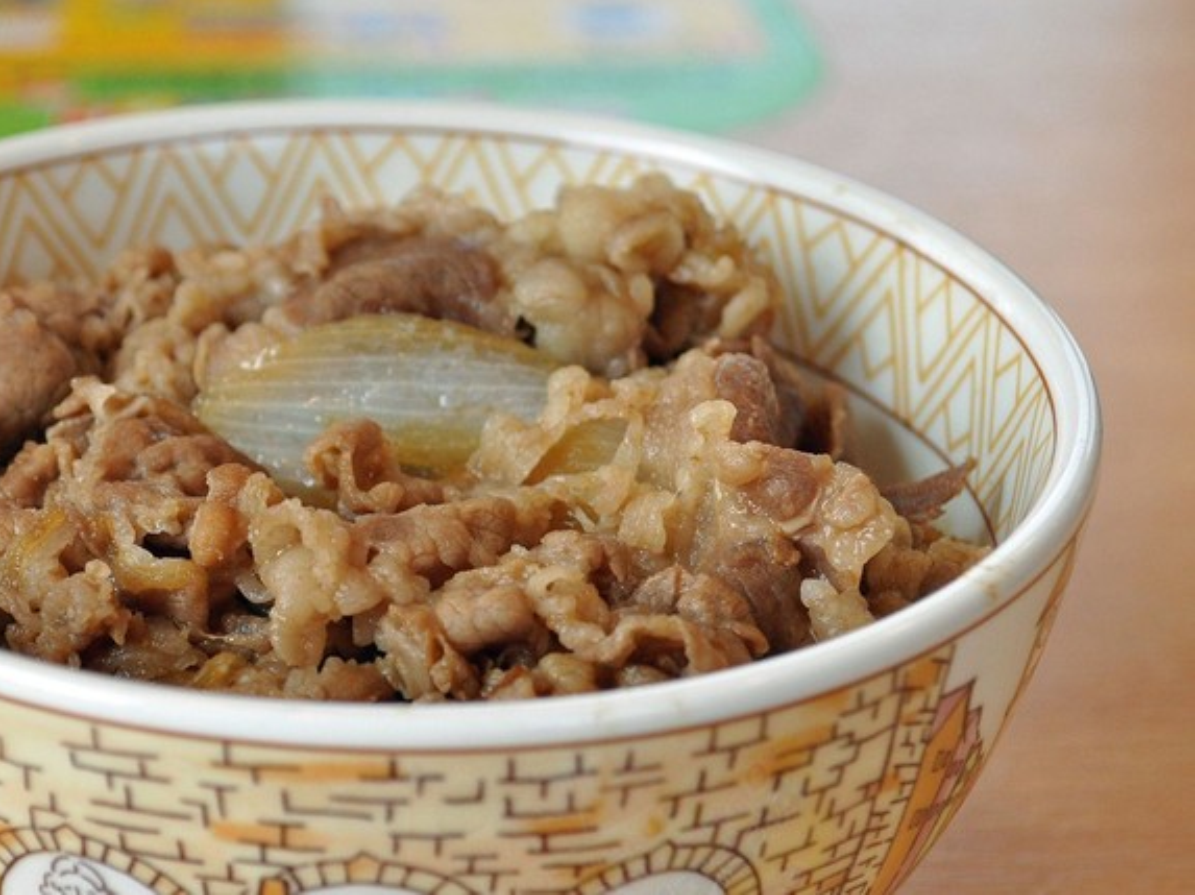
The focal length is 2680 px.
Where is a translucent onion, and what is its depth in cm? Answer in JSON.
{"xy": [378, 389], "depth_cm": 31.8}
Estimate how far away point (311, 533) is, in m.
0.276
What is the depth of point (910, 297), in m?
0.342
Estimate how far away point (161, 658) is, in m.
0.285
